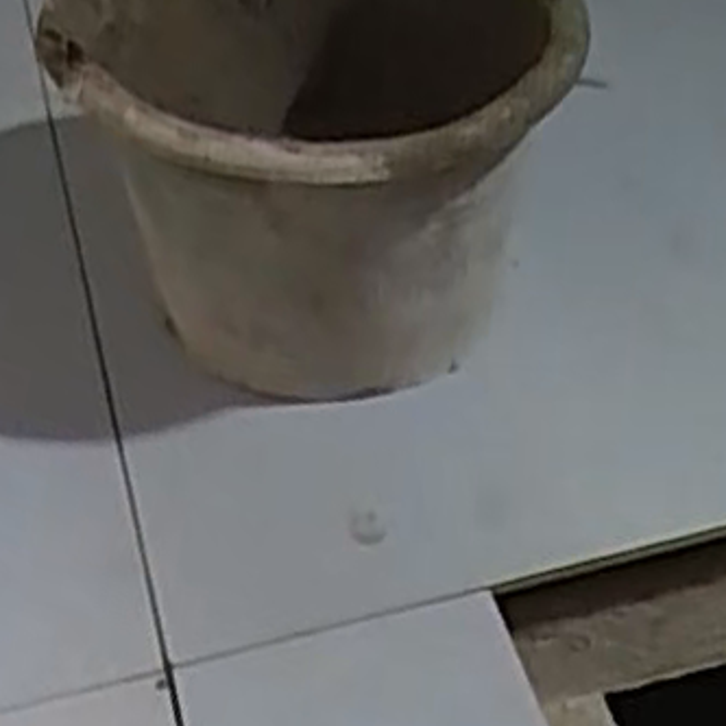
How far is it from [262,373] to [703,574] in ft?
0.827

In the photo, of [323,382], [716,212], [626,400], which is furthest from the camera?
[626,400]

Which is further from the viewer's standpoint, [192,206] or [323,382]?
[323,382]

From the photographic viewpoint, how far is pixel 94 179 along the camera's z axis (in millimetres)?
1043

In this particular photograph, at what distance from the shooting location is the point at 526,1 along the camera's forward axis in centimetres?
80.0

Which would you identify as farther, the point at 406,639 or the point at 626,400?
the point at 626,400

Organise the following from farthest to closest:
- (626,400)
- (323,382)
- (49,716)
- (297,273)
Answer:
1. (626,400)
2. (323,382)
3. (297,273)
4. (49,716)

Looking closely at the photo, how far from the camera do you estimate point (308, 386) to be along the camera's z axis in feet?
2.699

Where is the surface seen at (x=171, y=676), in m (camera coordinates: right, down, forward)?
(-0.087, 0.143, 0.686)

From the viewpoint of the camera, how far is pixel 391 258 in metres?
0.727

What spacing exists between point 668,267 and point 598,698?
29.2 cm

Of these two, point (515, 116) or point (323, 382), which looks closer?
point (515, 116)

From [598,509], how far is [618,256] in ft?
0.668

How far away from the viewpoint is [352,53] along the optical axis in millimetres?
944

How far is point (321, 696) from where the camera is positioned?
690 millimetres

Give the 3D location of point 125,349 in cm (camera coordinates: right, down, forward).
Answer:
(-18.1, -1.0, 114.6)

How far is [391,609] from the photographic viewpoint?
71.5cm

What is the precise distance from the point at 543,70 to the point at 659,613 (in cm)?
28.7

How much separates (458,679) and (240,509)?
14.7 centimetres

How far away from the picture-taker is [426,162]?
26.71 inches

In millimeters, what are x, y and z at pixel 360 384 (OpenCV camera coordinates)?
(-1, 12, 818)

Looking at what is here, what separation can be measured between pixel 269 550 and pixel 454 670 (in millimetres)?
113

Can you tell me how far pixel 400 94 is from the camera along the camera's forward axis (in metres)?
0.957
